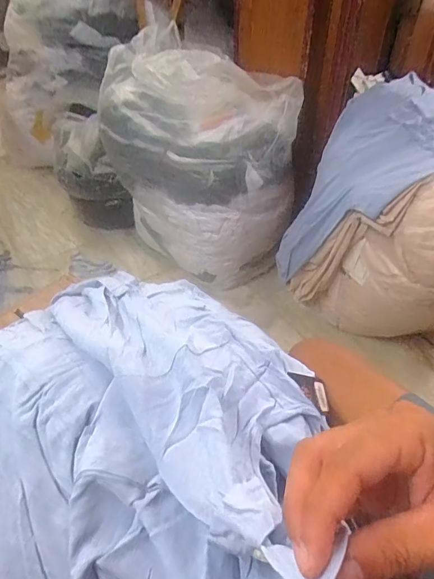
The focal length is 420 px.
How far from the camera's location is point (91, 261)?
1.491m

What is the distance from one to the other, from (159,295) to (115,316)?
91 millimetres

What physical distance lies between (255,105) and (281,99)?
0.073 metres

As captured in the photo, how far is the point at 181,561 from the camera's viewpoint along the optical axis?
309 millimetres

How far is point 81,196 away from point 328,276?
0.907 metres

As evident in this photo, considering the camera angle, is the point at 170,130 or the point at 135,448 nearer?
the point at 135,448

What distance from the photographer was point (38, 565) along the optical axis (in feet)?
1.099

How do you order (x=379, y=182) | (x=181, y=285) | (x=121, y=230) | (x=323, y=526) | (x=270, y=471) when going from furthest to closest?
(x=121, y=230)
(x=379, y=182)
(x=181, y=285)
(x=270, y=471)
(x=323, y=526)

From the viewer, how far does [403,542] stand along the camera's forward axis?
186 millimetres

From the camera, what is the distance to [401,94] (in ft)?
3.440

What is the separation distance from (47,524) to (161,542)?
0.348 ft

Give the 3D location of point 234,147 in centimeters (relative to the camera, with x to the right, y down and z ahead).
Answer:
(4.6, -36.8, 107.9)

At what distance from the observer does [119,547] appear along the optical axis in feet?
1.066

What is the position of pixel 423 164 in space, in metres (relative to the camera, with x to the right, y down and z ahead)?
(0.476, -0.288, 0.957)

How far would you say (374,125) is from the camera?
109.0cm

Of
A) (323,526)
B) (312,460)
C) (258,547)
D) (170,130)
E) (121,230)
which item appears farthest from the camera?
(121,230)

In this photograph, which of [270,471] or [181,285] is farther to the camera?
[181,285]

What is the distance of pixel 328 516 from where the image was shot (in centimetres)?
18.3

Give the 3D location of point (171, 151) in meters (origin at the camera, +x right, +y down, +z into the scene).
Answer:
(-0.125, -0.376, 1.134)

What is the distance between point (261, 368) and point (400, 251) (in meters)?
0.691

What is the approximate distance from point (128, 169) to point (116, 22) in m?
0.551

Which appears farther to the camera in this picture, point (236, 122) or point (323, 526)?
point (236, 122)

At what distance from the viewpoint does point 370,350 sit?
123.1cm
